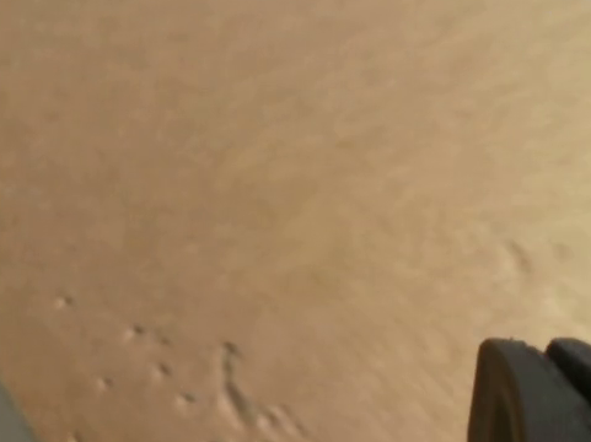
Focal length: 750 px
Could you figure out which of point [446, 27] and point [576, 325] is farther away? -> Point [446, 27] is the more distant one.
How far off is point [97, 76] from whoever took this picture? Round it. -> About 8 inches.
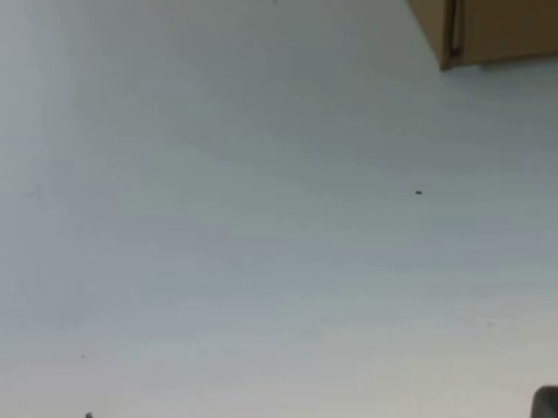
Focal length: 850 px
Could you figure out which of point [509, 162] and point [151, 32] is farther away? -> Point [151, 32] is the more distant one.
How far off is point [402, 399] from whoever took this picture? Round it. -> About 11 inches.
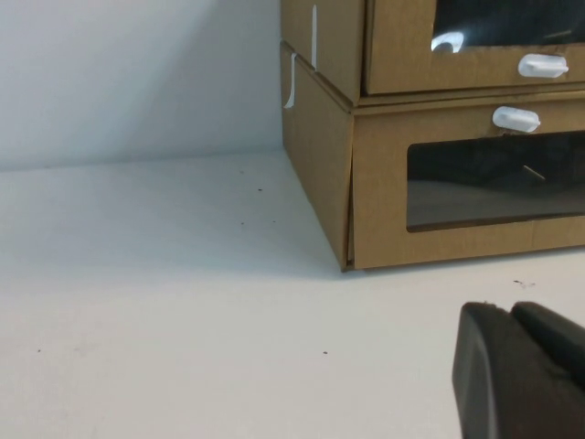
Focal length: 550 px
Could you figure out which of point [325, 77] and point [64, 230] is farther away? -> Point [64, 230] is the more distant one.
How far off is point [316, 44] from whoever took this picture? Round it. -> About 20 inches.
